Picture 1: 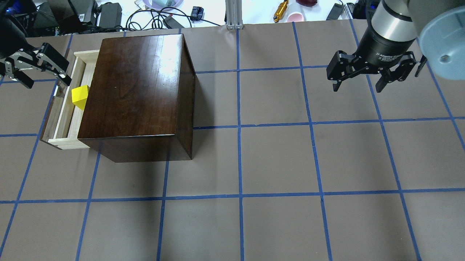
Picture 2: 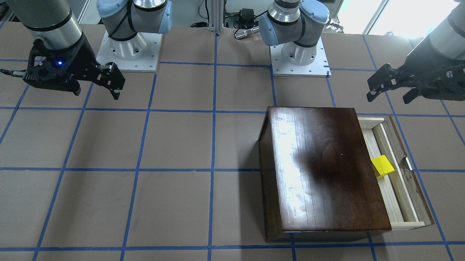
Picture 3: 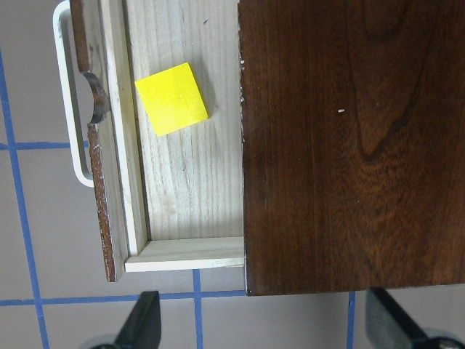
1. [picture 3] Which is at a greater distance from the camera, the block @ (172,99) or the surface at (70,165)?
The surface at (70,165), it's more distant.
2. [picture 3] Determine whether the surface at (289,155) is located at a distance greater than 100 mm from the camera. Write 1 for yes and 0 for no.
1
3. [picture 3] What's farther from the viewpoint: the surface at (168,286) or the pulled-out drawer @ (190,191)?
Probably the surface at (168,286).
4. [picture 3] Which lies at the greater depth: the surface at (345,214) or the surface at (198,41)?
The surface at (198,41) is the more distant one.
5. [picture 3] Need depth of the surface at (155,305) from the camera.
Somewhere near 137 mm.
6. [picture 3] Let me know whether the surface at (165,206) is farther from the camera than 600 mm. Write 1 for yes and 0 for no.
0
